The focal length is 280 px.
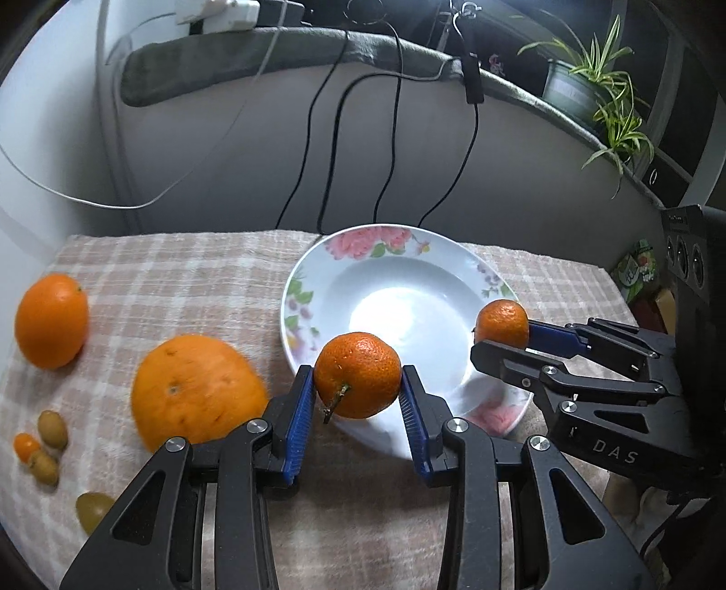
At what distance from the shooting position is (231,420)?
0.101m

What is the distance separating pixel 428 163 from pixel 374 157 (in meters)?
0.077

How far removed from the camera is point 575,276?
31.4cm

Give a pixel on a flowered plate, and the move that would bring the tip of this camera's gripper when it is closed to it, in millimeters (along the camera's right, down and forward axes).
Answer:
(495,291), offset (112, -43, 78)

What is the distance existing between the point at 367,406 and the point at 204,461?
64mm

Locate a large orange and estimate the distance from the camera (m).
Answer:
(195, 390), 0.098 m

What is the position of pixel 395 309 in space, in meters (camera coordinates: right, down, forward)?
(0.028, 0.006, 0.204)

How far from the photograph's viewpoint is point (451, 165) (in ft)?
1.146

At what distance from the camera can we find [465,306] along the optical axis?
212mm

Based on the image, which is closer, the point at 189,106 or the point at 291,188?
the point at 189,106

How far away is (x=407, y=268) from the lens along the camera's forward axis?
0.223 meters

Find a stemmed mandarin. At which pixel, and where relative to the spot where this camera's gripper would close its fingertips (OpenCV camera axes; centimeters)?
[357, 379], offset (0.0, -0.6, -2.9)

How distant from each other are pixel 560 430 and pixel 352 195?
1.212 ft

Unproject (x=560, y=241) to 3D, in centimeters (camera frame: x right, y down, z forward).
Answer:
(44.2, -13.1, 48.4)

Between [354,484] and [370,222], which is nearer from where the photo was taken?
[354,484]

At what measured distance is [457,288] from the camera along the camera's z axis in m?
0.218

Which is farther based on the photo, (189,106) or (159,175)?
(159,175)

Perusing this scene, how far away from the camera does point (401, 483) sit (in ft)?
0.438

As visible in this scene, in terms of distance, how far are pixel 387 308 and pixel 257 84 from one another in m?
0.292

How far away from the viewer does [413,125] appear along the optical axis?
0.301m
